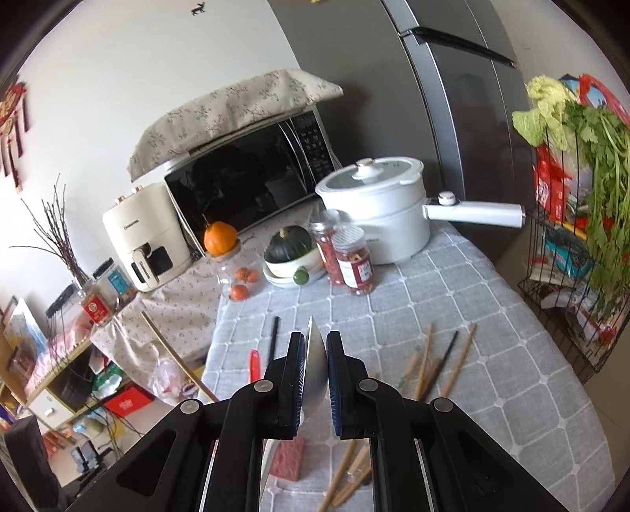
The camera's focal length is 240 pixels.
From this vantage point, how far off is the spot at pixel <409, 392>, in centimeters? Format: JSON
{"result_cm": 27.0}
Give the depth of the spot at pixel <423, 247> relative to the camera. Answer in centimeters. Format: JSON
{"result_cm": 49.5}
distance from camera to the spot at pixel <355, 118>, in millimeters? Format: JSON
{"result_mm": 688}
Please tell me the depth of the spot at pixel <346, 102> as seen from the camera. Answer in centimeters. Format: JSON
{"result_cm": 66.8}
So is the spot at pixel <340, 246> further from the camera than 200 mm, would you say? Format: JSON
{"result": true}
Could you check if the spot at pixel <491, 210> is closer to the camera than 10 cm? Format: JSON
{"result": false}
